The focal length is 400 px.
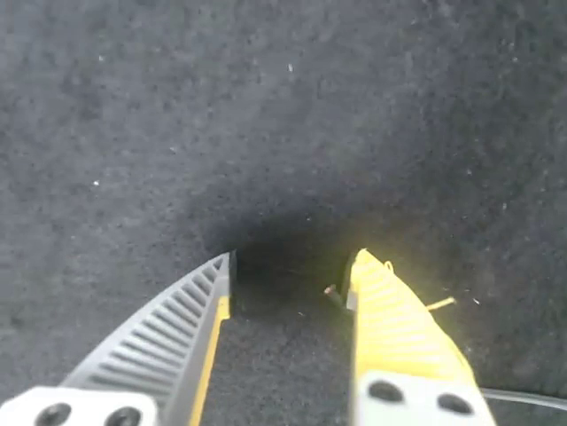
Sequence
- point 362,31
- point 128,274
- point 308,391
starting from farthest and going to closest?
point 308,391 → point 128,274 → point 362,31

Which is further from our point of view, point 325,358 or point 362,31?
point 325,358

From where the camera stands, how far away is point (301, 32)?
0.332ft

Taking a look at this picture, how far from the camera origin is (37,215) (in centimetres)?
11.9

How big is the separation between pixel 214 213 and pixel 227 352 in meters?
0.05

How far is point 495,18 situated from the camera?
10.0cm

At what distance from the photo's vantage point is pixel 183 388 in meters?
0.08

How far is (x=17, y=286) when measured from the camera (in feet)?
0.42

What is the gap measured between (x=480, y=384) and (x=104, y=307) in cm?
13.8

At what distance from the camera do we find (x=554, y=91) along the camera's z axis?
0.353ft

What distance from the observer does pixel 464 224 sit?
0.12 meters

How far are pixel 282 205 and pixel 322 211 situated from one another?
0.47 inches

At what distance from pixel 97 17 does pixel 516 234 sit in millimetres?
134

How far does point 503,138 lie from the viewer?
11.3 centimetres

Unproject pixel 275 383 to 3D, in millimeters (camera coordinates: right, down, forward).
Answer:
(1, 65, 150)

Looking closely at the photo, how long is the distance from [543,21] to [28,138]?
0.452 feet

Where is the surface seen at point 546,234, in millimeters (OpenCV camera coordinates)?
(85, 9, 125)

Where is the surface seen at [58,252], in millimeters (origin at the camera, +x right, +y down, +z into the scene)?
(-65, 14, 124)

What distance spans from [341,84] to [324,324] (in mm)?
77

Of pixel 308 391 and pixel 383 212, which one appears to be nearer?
pixel 383 212

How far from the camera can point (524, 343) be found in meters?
0.14

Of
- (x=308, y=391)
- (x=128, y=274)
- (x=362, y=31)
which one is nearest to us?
(x=362, y=31)

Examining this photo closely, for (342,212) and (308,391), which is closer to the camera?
(342,212)
